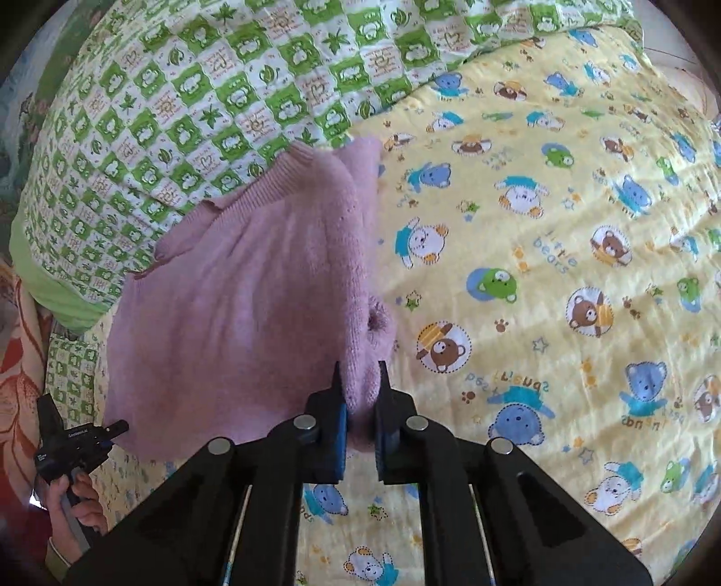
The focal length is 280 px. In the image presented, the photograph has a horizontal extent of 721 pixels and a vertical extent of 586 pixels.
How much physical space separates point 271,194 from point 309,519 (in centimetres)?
26.8

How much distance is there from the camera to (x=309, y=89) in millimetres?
220

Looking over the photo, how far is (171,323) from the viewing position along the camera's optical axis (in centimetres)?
23.5

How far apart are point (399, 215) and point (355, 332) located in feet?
0.349

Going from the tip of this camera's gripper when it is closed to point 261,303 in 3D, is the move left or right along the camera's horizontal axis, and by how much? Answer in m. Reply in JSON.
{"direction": "left", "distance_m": 0.071}

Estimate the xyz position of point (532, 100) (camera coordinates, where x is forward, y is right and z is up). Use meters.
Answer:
(0.166, 0.158, 0.179)

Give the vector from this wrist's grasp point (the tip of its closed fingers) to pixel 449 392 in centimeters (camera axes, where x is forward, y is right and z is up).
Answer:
(0.8, 4.7, -1.3)

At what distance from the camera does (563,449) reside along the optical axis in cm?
9.2

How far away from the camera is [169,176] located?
26.6 cm

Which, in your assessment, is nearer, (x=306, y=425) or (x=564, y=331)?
(x=306, y=425)

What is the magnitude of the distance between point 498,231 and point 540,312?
0.177 ft

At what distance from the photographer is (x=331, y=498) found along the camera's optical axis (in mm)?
141

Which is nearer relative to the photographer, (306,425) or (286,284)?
(306,425)

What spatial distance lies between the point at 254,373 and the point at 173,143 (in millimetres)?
277

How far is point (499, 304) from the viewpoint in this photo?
0.454 ft

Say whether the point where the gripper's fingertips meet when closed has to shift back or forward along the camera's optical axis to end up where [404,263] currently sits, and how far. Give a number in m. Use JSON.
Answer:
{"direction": "forward", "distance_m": 0.043}

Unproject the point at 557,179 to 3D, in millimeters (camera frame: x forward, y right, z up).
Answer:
(135, 130, 78)

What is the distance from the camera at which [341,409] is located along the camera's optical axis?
88 millimetres

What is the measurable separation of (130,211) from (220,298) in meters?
0.252

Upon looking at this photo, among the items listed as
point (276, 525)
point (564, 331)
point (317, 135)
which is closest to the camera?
point (276, 525)

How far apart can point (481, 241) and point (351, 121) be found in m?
0.205

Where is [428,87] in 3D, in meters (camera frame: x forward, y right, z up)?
(0.209, 0.070, 0.208)

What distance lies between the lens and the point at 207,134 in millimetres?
238

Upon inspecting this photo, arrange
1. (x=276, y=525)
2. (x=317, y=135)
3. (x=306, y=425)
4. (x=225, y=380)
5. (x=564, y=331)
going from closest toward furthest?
(x=276, y=525) → (x=306, y=425) → (x=564, y=331) → (x=225, y=380) → (x=317, y=135)

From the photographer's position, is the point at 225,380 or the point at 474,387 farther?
the point at 225,380

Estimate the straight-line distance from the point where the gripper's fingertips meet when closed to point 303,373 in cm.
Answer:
4.4

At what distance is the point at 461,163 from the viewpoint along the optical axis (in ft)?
0.572
